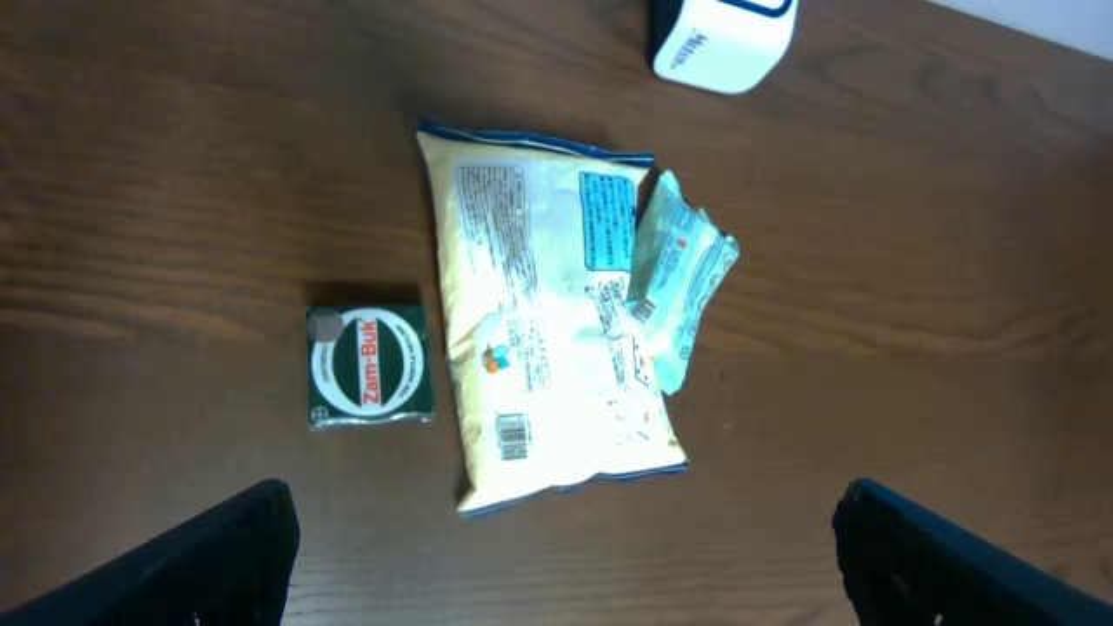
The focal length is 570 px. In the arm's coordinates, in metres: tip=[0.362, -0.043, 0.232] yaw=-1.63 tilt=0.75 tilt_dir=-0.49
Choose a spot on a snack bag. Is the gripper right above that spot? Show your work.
Snack bag: at (566, 425)
Going straight down, the gripper lands at: (403, 456)
Error right in the image ≈ 0.080 m
Error up in the image ≈ 0.018 m
Image right, in the arm's axes = (cos(yaw), sin(yaw)) = (cos(-1.63), sin(-1.63)) = (-0.059, -0.998)
Image up, in the arm's axes = (-sin(yaw), cos(yaw)) = (0.998, -0.059)
Move = error right * image right + error up * image up = 0.080 * (-0.059, -0.998) + 0.018 * (0.998, -0.059) = (0.013, -0.081) m
Goal = tip + move = (0.362, -0.043) + (0.013, -0.081) = (0.375, -0.124) m
Distance to move = sqrt(0.013^2 + (-0.081)^2) = 0.082 m
Lined up (within 0.02 m)? 0.082 >= 0.02, so no
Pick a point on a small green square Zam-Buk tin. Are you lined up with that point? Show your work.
Small green square Zam-Buk tin: at (369, 339)
Going straight down, the gripper lands at: (403, 456)
Error right in the image ≈ -0.024 m
Error up in the image ≈ 0.060 m
Image right, in the arm's axes = (cos(yaw), sin(yaw)) = (cos(-1.63), sin(-1.63)) = (-0.059, -0.998)
Image up, in the arm's axes = (-sin(yaw), cos(yaw)) = (0.998, -0.059)
Move = error right * image right + error up * image up = -0.024 * (-0.059, -0.998) + 0.060 * (0.998, -0.059) = (0.061, 0.020) m
Goal = tip + move = (0.362, -0.043) + (0.061, 0.020) = (0.423, -0.023) m
Distance to move = sqrt(0.061^2 + 0.020^2) = 0.064 m
Lined up (within 0.02 m)? 0.064 >= 0.02, so no
